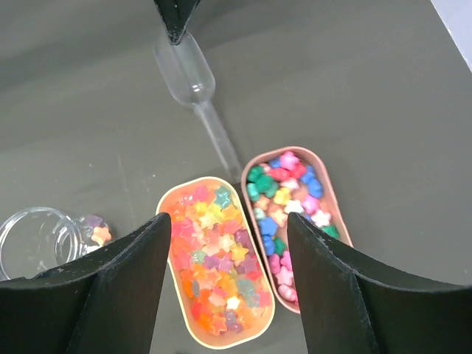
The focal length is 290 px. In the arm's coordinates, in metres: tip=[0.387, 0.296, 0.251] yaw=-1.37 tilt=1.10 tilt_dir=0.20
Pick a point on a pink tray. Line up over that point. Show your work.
Pink tray: at (328, 202)
Where the gripper would land: (232, 234)
Offset right in the image ≈ 0.119 m
Offset up in the image ≈ 0.038 m
Image right, in the arm's axes = (cos(yaw), sin(yaw)) = (cos(-1.37), sin(-1.37)) = (0.199, -0.980)
Image up, in the arm's axes = (-sin(yaw), cos(yaw)) = (0.980, 0.199)
Move = offset right * image right + offset up * image up = 0.119 * (0.199, -0.980) + 0.038 * (0.980, 0.199) = (0.061, -0.109) m
Goal = tip + move = (0.387, 0.296) + (0.061, -0.109) = (0.448, 0.187) m
Length of the move = sqrt(0.061^2 + (-0.109)^2) = 0.125 m
Lined up before moving (within 0.02 m)? 0.125 >= 0.02, so no
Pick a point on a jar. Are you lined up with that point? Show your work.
Jar: at (41, 239)
Where the gripper would land: (232, 234)
Offset right in the image ≈ -0.256 m
Offset up in the image ≈ -0.006 m
Image right, in the arm's axes = (cos(yaw), sin(yaw)) = (cos(-1.37), sin(-1.37)) = (0.199, -0.980)
Image up, in the arm's axes = (-sin(yaw), cos(yaw)) = (0.980, 0.199)
Move = offset right * image right + offset up * image up = -0.256 * (0.199, -0.980) + (-0.006) * (0.980, 0.199) = (-0.057, 0.250) m
Goal = tip + move = (0.387, 0.296) + (-0.057, 0.250) = (0.330, 0.546) m
Length of the move = sqrt((-0.057)^2 + 0.250^2) = 0.256 m
Lined up (within 0.02 m)? 0.256 >= 0.02, so no
